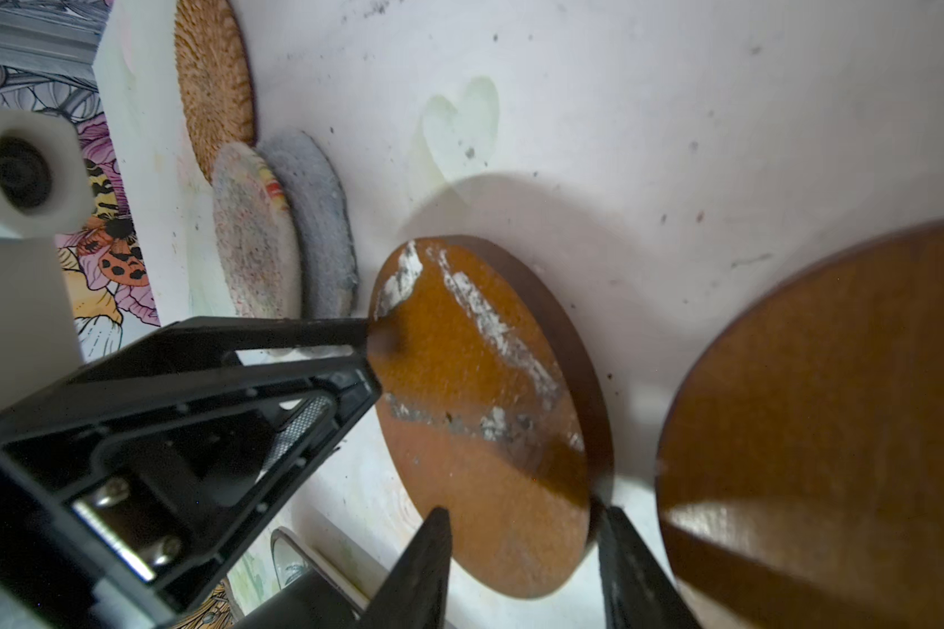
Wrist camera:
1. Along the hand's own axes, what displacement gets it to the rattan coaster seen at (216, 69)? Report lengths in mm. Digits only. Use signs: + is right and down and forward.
(-168, -107, 185)
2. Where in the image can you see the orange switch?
no orange switch in view
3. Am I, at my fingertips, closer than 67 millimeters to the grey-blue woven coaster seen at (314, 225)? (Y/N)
N
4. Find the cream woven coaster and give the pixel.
(256, 236)
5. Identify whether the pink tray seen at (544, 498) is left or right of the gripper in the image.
not in view
